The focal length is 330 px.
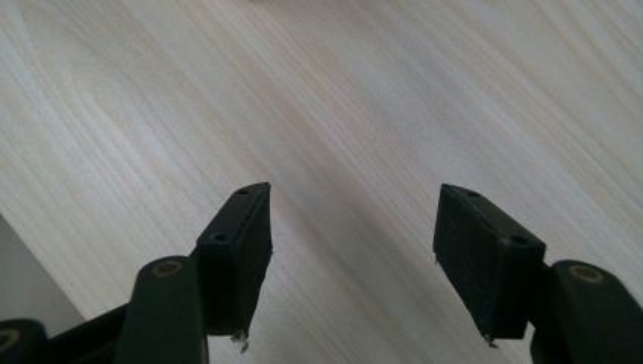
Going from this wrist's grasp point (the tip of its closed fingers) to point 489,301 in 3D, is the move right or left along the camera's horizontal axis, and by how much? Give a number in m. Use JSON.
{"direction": "right", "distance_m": 0.029}

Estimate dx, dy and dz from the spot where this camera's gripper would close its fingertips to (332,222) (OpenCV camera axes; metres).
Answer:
(-0.004, 0.012, 0.035)

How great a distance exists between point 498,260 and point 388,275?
0.080 metres

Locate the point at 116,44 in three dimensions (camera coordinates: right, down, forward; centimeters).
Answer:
(-9.6, -6.4, 15.3)

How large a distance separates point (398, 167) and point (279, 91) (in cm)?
6.4

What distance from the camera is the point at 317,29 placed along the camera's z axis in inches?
6.04

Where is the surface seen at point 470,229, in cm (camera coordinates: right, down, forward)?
(3.8, 1.2, 8.2)

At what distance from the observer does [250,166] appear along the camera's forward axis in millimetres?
149

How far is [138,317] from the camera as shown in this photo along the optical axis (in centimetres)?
5.5

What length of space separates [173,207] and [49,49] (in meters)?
0.095

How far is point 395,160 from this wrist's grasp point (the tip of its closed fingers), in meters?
0.048

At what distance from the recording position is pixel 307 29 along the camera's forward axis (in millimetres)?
153

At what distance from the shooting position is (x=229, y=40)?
15.3 cm

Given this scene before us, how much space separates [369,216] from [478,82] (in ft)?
0.262

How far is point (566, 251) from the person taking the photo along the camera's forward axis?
0.482 ft

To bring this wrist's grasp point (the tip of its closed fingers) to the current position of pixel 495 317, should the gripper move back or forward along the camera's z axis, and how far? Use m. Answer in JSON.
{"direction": "back", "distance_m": 0.039}

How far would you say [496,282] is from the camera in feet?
0.235

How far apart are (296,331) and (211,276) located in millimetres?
88

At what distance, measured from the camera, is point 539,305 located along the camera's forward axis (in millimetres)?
69

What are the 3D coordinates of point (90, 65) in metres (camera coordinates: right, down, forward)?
(-0.108, -0.054, 0.153)

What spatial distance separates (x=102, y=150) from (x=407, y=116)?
0.461 ft

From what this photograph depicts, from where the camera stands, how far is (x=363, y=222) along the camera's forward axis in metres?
0.148
